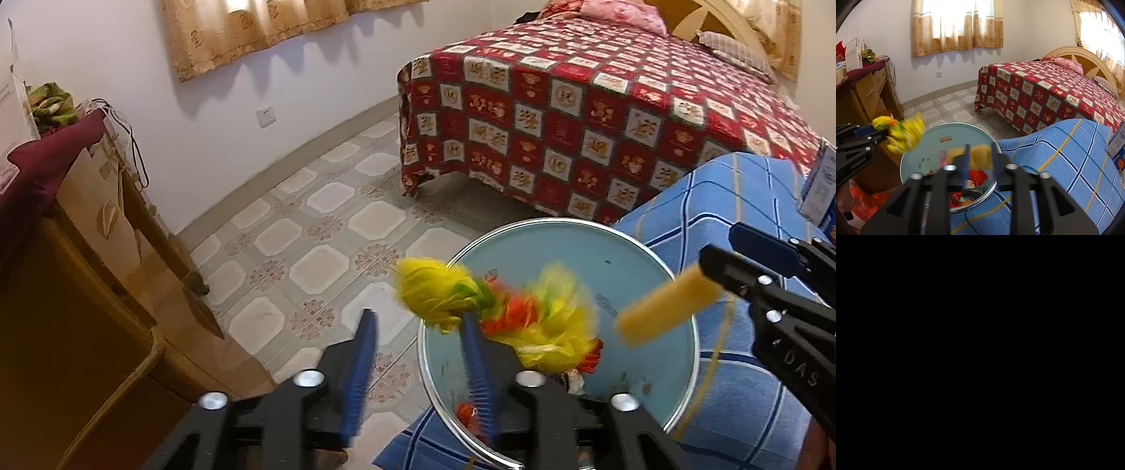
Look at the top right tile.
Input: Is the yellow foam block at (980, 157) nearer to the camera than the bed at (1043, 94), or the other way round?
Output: The yellow foam block
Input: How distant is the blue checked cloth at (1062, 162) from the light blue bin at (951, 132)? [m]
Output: ~0.288 metres
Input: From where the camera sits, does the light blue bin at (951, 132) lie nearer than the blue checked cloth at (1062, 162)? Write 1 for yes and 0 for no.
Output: 0
